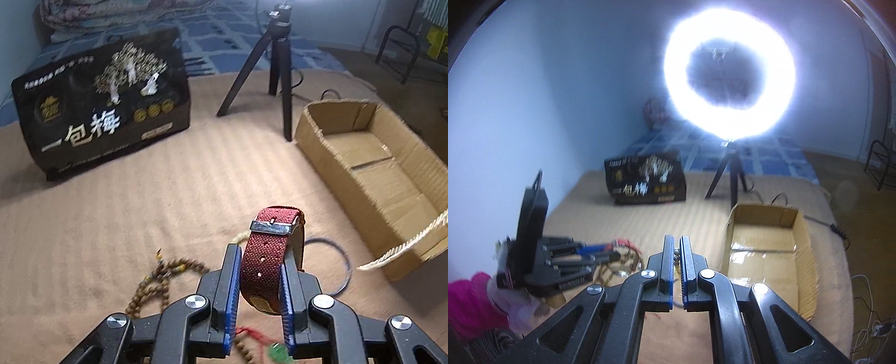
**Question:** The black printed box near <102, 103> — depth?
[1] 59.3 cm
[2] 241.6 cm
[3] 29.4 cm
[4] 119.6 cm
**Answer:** [3] 29.4 cm

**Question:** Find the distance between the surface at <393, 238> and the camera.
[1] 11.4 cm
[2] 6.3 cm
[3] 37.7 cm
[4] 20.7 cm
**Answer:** [4] 20.7 cm

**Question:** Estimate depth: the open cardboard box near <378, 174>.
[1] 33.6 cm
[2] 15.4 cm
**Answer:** [1] 33.6 cm

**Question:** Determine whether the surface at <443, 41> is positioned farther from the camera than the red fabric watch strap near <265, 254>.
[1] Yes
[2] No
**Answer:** [1] Yes

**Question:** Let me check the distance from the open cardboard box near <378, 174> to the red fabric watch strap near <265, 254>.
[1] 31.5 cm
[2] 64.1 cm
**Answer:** [1] 31.5 cm

